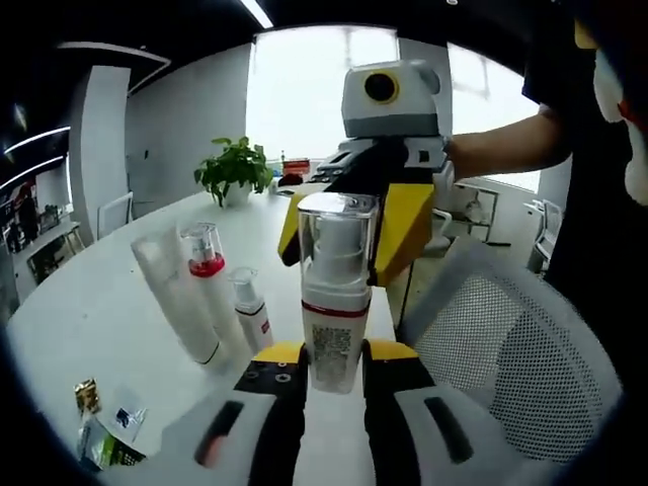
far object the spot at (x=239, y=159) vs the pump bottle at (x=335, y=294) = The spot at (x=239, y=159).
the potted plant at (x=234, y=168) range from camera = 0.830 m.
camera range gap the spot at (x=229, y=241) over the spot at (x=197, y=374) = 0.377 m.
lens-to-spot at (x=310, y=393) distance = 0.196 m.
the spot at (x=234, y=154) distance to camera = 0.839 m.
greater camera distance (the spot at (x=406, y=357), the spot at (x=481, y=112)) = The spot at (x=481, y=112).
